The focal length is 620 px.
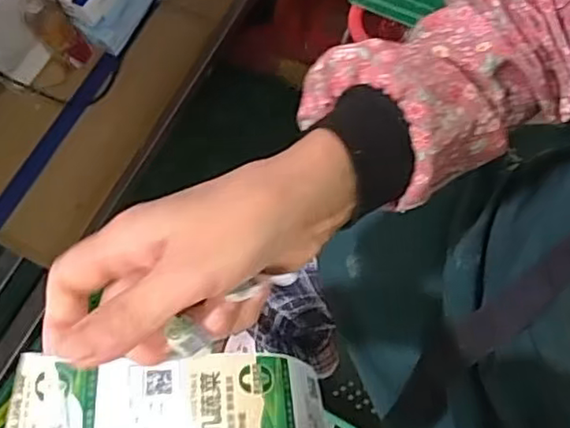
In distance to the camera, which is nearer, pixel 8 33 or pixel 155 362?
pixel 155 362

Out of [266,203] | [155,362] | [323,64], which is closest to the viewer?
[266,203]

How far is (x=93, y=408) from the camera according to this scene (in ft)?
0.948

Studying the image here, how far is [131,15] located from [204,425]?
1.071 metres

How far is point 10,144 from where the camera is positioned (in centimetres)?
126.2

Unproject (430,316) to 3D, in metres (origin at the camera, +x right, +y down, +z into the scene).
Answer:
(0.120, 0.083, 0.509)

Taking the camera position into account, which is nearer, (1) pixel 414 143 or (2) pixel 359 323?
(1) pixel 414 143

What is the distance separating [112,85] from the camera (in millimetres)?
1273

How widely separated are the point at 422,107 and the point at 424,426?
0.381m

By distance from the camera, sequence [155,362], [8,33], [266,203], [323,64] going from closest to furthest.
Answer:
[266,203]
[155,362]
[323,64]
[8,33]

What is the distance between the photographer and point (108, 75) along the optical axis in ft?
4.245

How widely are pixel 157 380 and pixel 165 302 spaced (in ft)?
0.186

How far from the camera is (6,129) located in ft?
4.081

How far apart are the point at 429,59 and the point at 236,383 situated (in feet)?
0.617

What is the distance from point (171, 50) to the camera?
1.293 m

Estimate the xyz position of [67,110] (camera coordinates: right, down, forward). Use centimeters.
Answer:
(-43.3, -20.9, 126.3)

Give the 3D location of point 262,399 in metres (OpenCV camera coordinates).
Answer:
(-0.010, 0.088, 0.309)

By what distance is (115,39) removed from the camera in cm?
122.5

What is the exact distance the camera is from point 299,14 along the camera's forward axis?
1344 millimetres

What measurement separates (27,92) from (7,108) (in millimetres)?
47

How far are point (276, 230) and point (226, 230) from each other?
22 millimetres

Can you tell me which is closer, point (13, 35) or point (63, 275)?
point (63, 275)

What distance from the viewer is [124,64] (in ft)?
4.114
